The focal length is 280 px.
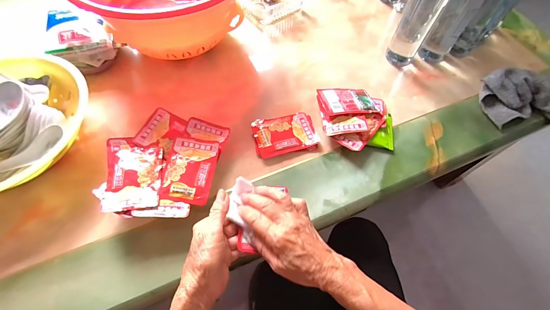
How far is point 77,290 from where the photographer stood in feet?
1.149

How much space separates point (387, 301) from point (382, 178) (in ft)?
0.610

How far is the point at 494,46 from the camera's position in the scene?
22.83 inches

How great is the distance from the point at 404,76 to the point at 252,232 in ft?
1.388

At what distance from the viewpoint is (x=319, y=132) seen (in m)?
0.462

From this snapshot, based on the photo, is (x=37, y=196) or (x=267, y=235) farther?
(x=37, y=196)

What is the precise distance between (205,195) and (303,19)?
459 millimetres

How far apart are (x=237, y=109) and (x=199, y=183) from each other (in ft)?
0.538

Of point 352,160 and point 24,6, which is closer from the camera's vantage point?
point 352,160

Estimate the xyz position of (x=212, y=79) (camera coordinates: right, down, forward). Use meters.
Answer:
(-0.119, -0.143, 0.528)

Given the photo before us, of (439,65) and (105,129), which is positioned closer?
(105,129)

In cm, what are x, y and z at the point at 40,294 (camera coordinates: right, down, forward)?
(-29.1, 17.3, 34.6)

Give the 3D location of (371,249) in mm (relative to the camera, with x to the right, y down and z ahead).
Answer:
(172, 167, 497)

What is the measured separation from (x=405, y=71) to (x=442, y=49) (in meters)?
0.087

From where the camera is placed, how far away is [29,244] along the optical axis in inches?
14.73

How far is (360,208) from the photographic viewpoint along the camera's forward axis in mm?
418

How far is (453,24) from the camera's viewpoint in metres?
0.513

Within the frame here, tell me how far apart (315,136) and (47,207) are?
0.412 metres

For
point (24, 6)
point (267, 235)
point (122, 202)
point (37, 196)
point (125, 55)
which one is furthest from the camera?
point (24, 6)

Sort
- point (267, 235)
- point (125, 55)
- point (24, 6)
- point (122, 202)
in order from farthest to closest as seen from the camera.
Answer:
point (24, 6)
point (125, 55)
point (122, 202)
point (267, 235)

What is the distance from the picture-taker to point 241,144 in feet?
1.511

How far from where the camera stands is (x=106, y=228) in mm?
385

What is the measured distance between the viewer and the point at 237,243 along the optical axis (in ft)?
1.183
